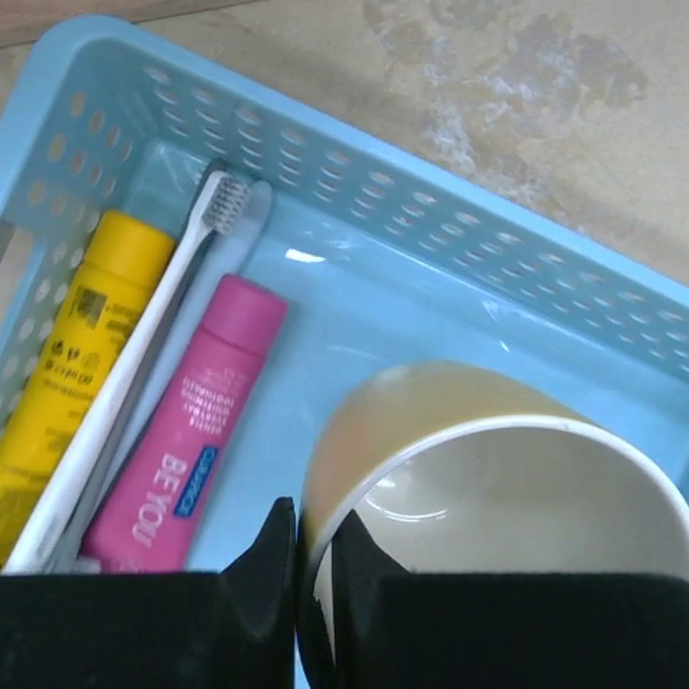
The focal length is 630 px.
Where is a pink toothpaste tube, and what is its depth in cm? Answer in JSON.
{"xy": [174, 431], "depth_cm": 23.3}
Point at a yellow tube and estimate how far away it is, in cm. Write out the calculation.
Position in the image: (52, 388)
Edge pixels: (23, 391), (82, 419)
Size in the image = sqrt((82 - 23)^2 + (419 - 391)^2) = 65 px
Physical size ≈ 2.4 cm
Distance = focal length * physical size / size in the image = 630 * 2.4 / 65 = 23.3 cm
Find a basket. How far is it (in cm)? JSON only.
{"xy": [569, 273], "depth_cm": 20.2}
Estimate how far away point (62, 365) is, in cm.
22.4
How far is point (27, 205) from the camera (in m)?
0.183
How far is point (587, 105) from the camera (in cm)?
26.7
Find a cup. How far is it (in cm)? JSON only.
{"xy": [396, 399], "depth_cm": 13.7}
